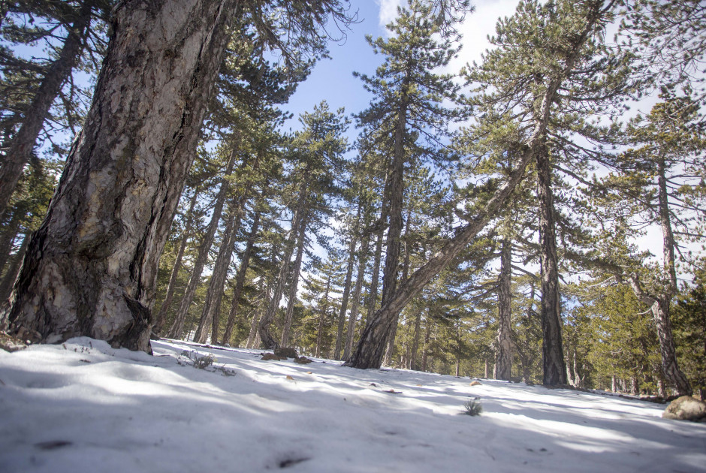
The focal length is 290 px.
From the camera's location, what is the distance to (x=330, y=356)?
37.0 m

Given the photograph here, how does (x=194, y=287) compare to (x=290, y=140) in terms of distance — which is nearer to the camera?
(x=194, y=287)

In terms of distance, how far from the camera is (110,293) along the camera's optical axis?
7.43ft

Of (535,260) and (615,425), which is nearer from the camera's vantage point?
(615,425)

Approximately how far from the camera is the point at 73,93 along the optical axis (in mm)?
7664

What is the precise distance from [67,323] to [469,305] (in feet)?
48.5

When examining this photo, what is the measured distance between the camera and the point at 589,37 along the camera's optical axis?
584 cm

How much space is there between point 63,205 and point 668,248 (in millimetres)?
15599

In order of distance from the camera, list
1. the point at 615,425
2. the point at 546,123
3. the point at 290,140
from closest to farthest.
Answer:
the point at 615,425 < the point at 546,123 < the point at 290,140

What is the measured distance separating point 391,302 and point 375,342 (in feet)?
3.20

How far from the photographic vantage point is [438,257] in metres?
5.77

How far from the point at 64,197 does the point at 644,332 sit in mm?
19139

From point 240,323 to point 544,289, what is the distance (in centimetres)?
2485

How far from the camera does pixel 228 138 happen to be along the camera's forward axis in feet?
25.1

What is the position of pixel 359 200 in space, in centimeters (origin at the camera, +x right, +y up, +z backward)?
(28, 155, -1263)

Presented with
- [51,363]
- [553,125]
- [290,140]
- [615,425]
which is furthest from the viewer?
[290,140]

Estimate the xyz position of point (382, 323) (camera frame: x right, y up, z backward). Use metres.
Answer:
(0.61, -1.80, -6.04)

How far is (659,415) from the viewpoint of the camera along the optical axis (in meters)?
2.54

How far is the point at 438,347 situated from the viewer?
27891mm

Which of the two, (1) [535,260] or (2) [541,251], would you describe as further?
(1) [535,260]

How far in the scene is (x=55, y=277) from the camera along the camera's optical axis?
207 centimetres

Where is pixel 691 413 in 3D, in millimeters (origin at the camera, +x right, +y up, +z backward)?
(2658, -1390, -2289)

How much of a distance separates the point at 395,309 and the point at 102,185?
504cm
